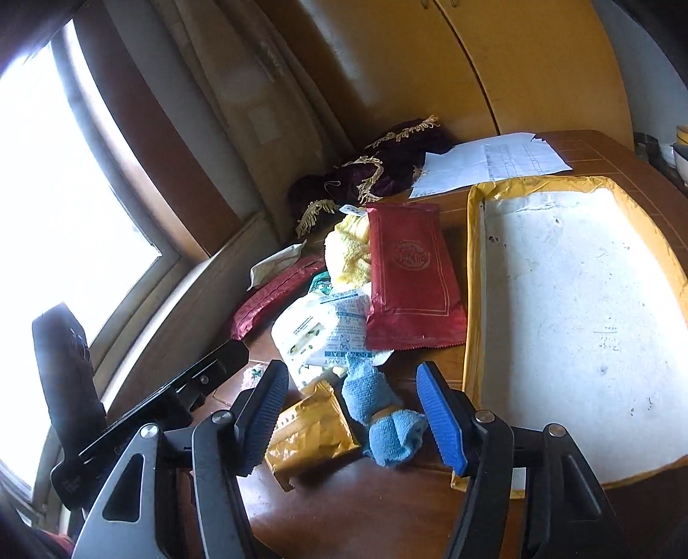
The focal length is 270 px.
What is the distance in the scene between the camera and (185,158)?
14.66 inches

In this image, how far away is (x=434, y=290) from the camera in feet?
0.72

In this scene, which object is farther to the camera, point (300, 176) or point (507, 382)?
point (300, 176)

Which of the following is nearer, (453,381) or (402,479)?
(402,479)

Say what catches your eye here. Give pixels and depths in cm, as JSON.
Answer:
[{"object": "tray", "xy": [572, 310], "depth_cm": 15.3}, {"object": "blue cloth", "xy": [383, 413], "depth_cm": 15.7}]

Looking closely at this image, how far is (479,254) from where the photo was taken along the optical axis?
203mm

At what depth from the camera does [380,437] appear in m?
0.15

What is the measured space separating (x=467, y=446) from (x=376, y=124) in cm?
73.8

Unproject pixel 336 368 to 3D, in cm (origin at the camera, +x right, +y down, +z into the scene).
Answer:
(-1.1, 5.6, 19.8)

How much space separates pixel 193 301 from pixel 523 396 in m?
0.44

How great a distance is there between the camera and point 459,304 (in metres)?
0.21

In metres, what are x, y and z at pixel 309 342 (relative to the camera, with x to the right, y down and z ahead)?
(-0.039, 0.044, 0.244)

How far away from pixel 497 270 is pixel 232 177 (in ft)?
1.63

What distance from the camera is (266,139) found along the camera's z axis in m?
0.46

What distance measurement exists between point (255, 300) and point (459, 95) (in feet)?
2.12

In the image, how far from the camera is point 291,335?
10.03 inches

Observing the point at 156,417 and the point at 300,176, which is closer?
the point at 156,417

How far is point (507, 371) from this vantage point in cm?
15.5
